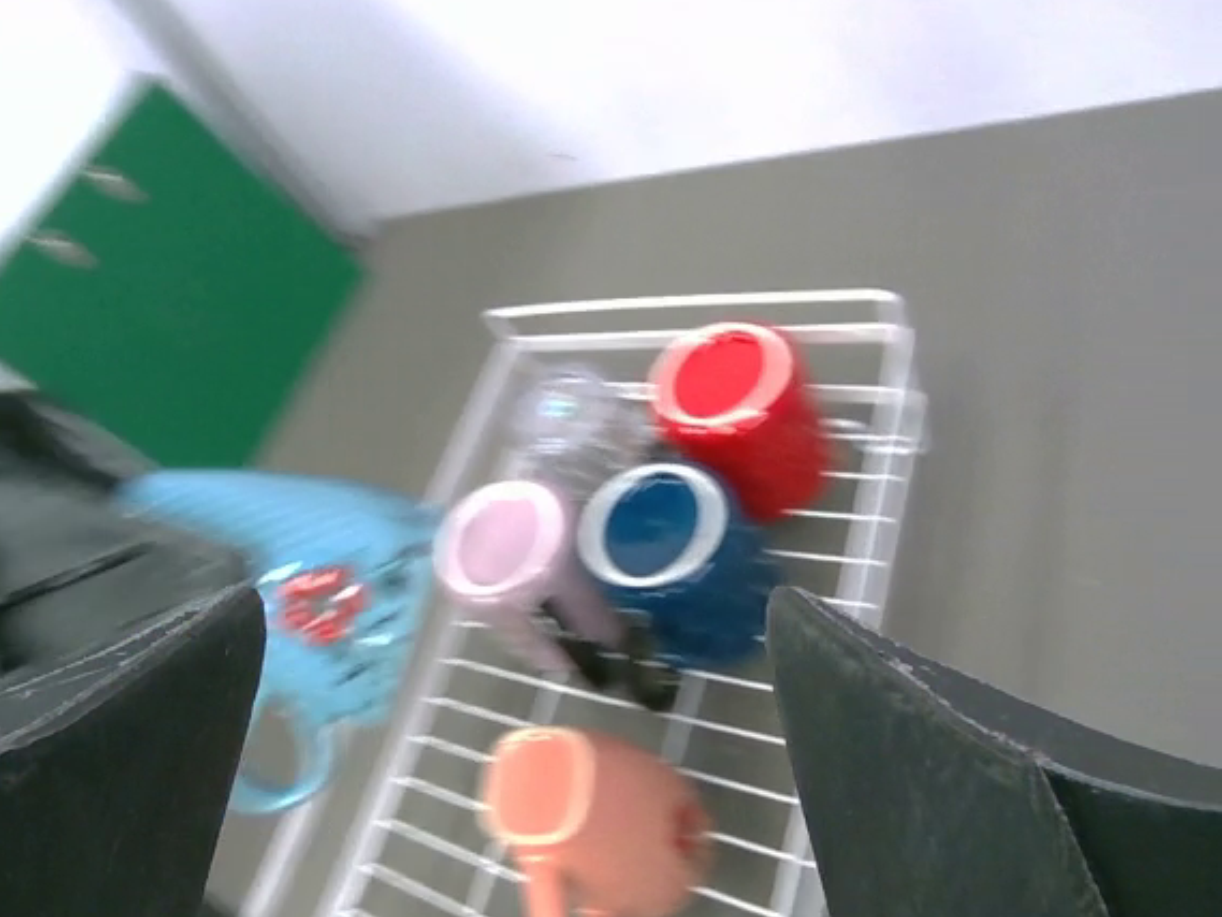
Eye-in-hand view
If a detector's box slid from the red mug at (733,402) onto the mauve-pink mug at (507,568) by mistake, did it slide left or right? left
Reading the image from its top edge downward, does the dark blue mug at (671,546) come after the red mug at (733,402)? yes
